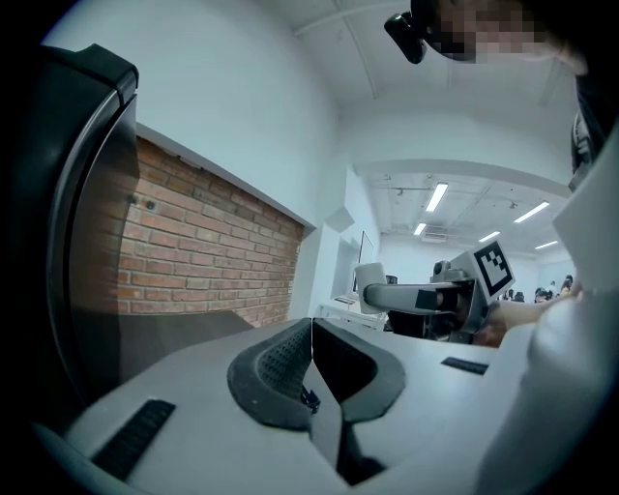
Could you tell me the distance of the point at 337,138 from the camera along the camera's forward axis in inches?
56.98

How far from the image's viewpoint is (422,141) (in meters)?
1.004

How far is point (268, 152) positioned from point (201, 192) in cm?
41.1

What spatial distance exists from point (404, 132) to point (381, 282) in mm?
1728

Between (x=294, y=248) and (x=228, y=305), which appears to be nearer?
(x=228, y=305)

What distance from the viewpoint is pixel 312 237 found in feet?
4.080

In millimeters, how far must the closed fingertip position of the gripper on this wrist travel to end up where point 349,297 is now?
1771

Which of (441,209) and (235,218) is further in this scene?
(441,209)

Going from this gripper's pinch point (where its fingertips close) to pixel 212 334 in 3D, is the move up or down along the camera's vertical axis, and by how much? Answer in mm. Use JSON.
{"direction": "down", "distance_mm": 297}

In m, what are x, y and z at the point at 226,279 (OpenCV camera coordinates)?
(-0.456, 0.183, 0.722)

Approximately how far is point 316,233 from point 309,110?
106.5cm

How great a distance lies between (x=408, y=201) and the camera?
10.834 ft

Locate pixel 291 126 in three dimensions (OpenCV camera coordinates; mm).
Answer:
(-130, -820, 824)

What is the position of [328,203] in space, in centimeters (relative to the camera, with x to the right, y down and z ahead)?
(15.0, -36.6, 120.7)

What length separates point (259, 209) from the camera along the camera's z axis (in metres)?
0.875

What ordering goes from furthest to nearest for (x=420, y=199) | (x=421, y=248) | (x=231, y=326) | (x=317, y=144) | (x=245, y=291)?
(x=421, y=248) → (x=420, y=199) → (x=317, y=144) → (x=245, y=291) → (x=231, y=326)

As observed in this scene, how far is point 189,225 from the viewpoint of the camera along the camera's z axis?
0.538 m

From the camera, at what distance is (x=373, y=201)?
11.963 feet

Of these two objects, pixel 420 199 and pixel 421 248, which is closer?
pixel 420 199

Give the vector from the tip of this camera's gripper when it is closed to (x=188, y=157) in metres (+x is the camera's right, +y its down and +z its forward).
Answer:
(-0.502, -0.415, 0.320)

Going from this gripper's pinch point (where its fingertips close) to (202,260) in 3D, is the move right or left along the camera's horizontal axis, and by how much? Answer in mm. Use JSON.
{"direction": "left", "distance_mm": 525}

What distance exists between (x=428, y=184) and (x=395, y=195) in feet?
2.823

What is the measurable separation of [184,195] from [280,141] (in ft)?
2.012

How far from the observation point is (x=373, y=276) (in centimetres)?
17.4

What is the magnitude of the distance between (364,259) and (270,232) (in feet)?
5.773

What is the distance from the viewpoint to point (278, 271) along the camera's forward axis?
1.070 metres

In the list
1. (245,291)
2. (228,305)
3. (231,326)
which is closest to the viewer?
(231,326)
